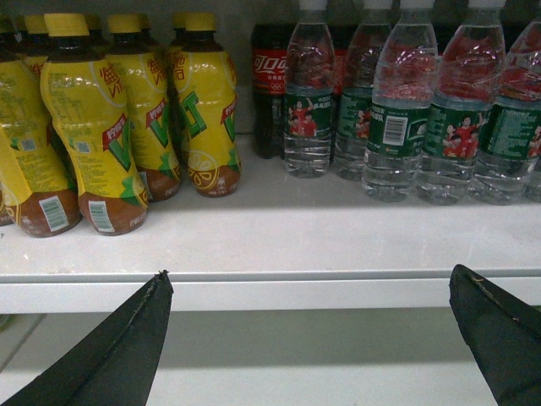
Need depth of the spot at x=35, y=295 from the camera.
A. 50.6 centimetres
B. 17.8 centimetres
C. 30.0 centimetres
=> C
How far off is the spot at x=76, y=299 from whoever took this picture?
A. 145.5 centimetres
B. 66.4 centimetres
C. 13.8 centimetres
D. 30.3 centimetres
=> D
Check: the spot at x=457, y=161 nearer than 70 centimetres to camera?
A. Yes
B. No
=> A
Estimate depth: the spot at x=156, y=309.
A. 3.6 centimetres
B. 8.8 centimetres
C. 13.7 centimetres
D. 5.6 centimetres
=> B
